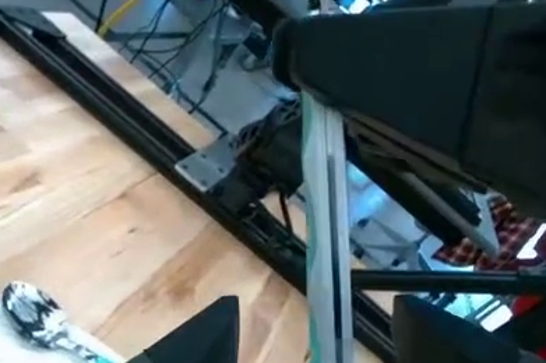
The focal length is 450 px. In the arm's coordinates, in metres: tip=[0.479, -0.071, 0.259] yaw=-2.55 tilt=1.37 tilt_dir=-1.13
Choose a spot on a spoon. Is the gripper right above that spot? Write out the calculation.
Spoon: at (37, 313)
Spot straight below the gripper: (317, 314)
Gap right in the image ≈ -0.058 m
Gap up in the image ≈ 0.162 m
Image right, in the arm's axes = (cos(yaw), sin(yaw)) = (cos(-2.55), sin(-2.55)) = (-0.830, -0.558)
Image up, in the arm's axes = (-sin(yaw), cos(yaw)) = (0.558, -0.830)
Move = gap right * image right + gap up * image up = -0.058 * (-0.830, -0.558) + 0.162 * (0.558, -0.830) = (0.139, -0.102) m
New position = tip + move = (0.479, -0.071) + (0.139, -0.102) = (0.618, -0.173) m
Length of the move = sqrt(0.139^2 + (-0.102)^2) = 0.172 m
Lined up (within 0.02 m)? 0.172 >= 0.02, so no
